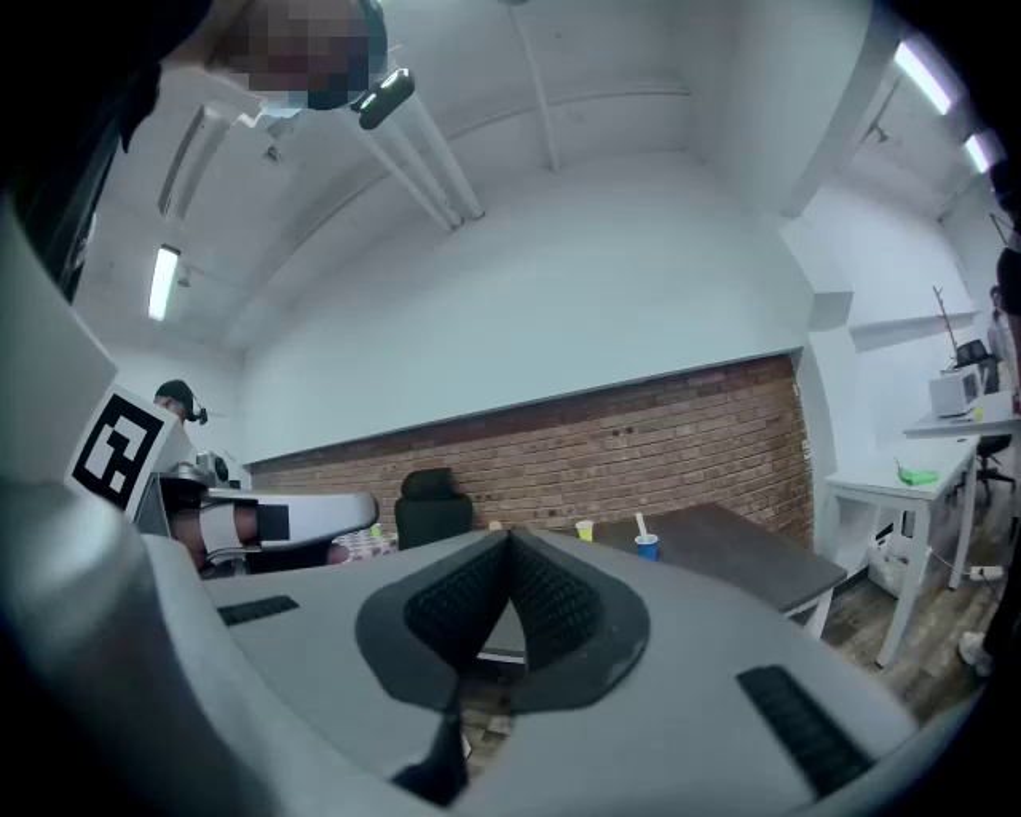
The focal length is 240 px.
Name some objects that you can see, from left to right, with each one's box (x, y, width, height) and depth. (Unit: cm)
- black office chair: [394, 468, 80, 83]; 119.0 cm
- blue cup: [635, 533, 22, 27]; 64.6 cm

